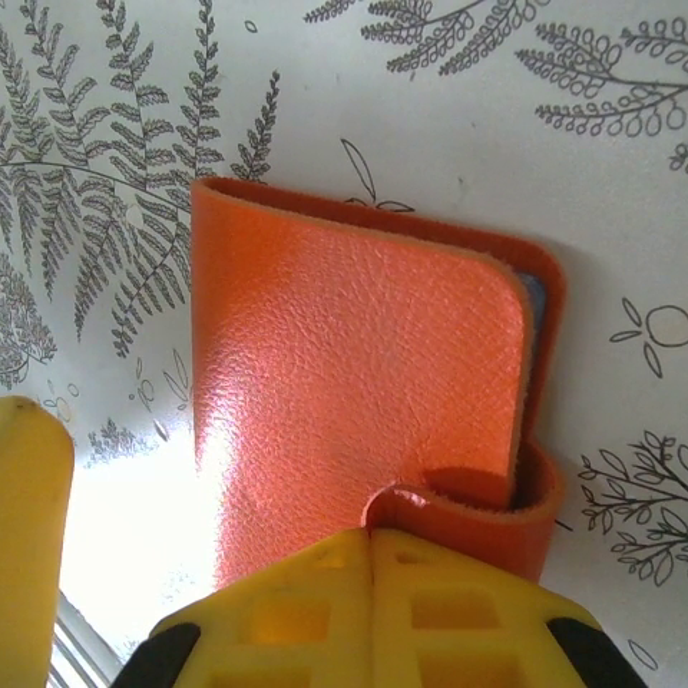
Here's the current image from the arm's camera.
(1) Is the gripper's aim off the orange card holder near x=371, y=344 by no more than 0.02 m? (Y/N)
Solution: N
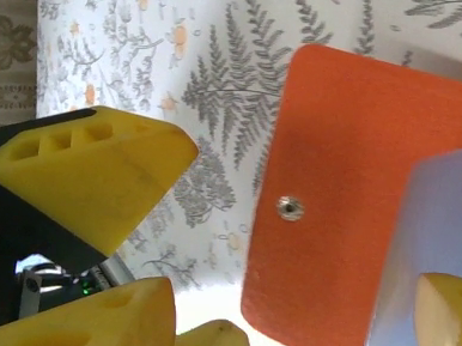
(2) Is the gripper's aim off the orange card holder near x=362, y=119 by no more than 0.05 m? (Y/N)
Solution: Y
